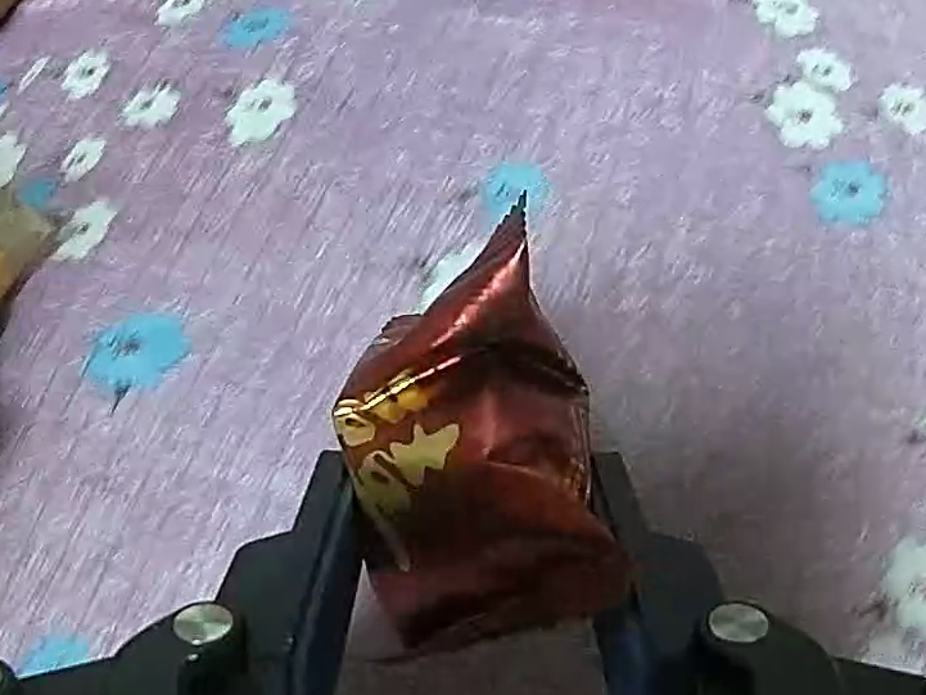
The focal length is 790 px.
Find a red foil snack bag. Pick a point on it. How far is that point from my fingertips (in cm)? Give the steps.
Where the fingertips would meet: pixel (475, 485), depth ≈ 12.9 cm
Red foil snack bag: pixel (461, 411), depth ≈ 9.7 cm
Ahead = object depth − fingertip depth = 9.7 − 12.9 = -3.2 cm
Right of the fingertips ≈ -0.2 cm
Down from the fingertips ≈ -1.9 cm
Total distance = √(ahead² + right² + down²) = √((-3.2)² + (-0.2)² + (-1.9)²) = 3.7 cm
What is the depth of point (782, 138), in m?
0.207
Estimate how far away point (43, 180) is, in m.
0.227
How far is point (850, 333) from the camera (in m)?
0.170
